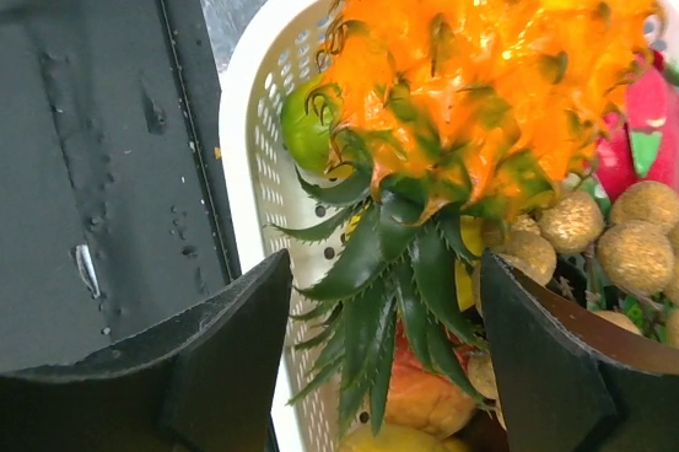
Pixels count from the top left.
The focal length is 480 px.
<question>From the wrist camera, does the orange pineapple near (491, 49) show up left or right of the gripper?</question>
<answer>right</answer>
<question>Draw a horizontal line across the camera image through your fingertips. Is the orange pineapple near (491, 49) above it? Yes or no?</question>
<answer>yes</answer>
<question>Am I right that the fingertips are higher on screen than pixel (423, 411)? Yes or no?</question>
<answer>yes</answer>
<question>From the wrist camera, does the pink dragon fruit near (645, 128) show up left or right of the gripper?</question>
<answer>right</answer>
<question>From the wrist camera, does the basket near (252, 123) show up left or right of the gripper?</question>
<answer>left</answer>
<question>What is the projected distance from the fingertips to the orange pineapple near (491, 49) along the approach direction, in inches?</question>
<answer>0.8in</answer>
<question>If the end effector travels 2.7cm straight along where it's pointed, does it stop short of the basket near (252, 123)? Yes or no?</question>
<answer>yes</answer>
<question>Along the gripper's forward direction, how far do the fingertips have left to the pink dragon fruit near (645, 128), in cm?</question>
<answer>7.1cm</answer>
